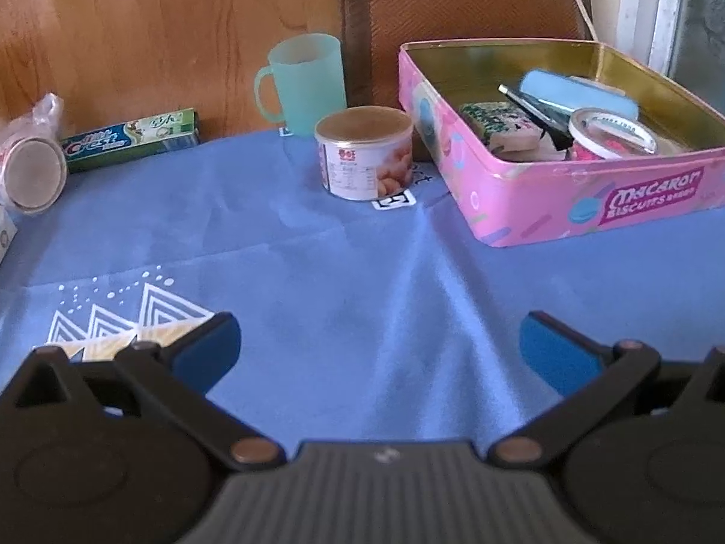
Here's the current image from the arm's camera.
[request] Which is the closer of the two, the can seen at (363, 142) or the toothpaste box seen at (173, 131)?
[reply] the can
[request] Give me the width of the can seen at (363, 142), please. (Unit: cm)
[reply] 7.9 centimeters
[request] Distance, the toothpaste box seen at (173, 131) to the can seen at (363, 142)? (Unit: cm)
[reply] 27.0 centimeters
